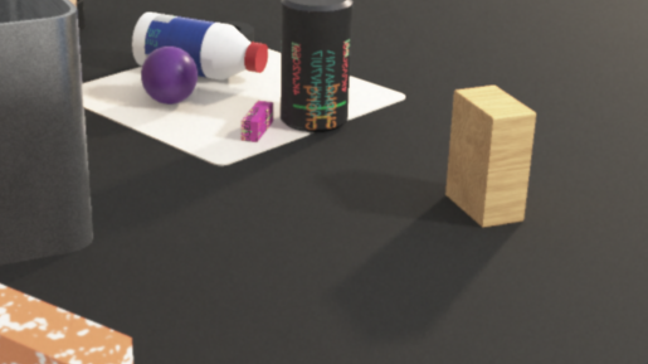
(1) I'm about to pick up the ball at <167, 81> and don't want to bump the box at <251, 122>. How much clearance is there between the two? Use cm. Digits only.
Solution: 7.3
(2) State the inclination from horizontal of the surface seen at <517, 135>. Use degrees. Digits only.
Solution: 90
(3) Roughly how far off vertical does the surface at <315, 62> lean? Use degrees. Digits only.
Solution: 0
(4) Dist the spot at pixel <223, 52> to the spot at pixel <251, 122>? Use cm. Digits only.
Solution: 15.5
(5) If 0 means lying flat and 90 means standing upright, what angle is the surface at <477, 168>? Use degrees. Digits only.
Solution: 90
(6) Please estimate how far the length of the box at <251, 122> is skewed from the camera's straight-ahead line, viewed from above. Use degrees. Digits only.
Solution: 13
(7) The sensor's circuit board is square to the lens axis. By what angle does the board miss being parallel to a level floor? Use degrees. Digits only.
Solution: 66
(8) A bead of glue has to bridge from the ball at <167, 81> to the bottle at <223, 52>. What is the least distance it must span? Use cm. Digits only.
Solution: 3.1
